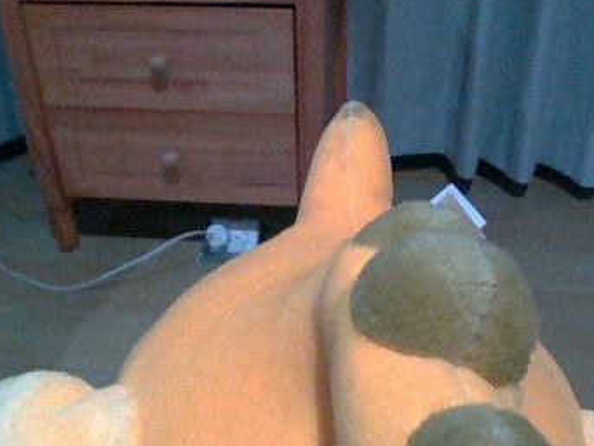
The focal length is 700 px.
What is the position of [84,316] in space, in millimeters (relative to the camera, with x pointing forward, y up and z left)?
(1017, -135, 305)

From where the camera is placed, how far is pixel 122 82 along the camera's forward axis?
1066mm

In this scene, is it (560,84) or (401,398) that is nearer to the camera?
(401,398)

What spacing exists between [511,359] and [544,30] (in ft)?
3.989

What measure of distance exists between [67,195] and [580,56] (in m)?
0.927

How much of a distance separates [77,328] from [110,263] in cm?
15.7

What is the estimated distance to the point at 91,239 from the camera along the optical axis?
1.197 metres

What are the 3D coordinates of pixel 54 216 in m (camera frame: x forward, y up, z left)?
(1.179, 0.009, 0.399)

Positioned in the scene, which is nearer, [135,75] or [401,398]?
[401,398]

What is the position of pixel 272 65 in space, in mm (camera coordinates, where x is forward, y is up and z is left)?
(1025, 228, 34)

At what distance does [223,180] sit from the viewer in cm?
112.2

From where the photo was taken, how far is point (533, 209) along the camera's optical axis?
1192 millimetres

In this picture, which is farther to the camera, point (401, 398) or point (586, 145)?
point (586, 145)

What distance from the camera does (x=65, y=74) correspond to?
1073 millimetres

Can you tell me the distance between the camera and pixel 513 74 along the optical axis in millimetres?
1264

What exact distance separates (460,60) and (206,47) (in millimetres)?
532

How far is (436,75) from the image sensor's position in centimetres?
133.6

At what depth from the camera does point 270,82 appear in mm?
1037

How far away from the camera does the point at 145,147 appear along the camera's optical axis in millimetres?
1114

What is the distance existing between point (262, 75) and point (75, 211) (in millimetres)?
470
